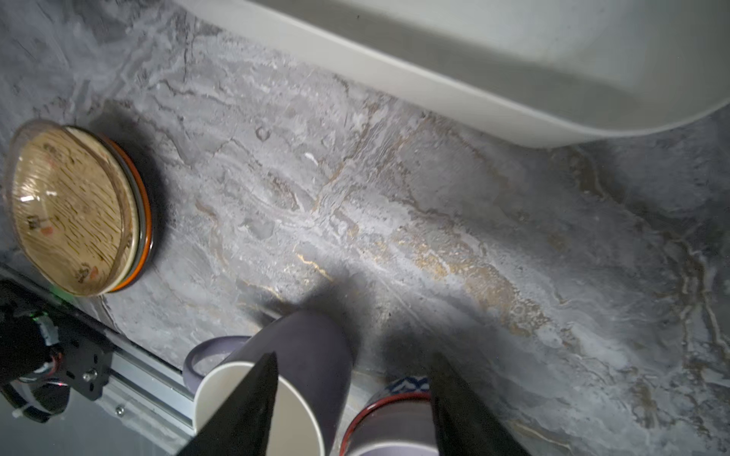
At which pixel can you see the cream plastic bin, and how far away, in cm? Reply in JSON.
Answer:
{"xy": [513, 58], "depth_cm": 17.2}

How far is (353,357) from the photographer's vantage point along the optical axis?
221 mm

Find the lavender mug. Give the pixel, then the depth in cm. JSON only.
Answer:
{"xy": [300, 367], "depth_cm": 15.6}

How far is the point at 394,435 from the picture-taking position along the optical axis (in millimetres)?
131

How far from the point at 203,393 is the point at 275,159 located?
0.166 meters

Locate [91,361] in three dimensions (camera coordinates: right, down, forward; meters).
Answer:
(-0.298, 0.150, 0.291)

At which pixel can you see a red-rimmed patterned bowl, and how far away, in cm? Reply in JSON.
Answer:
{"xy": [394, 418], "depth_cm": 14.1}

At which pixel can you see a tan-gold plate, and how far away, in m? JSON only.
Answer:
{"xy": [71, 209], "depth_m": 0.256}

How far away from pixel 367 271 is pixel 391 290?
2.4 cm

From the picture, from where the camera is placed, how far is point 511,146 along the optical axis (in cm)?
17.7

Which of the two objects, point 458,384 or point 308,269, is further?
point 308,269

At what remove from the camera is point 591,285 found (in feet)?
0.563

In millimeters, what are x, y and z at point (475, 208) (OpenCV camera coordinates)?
(90, -9, 186)

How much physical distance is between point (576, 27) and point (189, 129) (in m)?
0.311

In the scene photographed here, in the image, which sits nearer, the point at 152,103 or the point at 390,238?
the point at 390,238

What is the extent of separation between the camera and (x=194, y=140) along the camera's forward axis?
0.245 meters

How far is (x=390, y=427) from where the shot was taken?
137 millimetres

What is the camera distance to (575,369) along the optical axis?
0.583ft

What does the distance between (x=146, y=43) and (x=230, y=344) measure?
0.924 ft

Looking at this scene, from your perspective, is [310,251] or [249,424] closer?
[249,424]

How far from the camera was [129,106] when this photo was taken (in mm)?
262
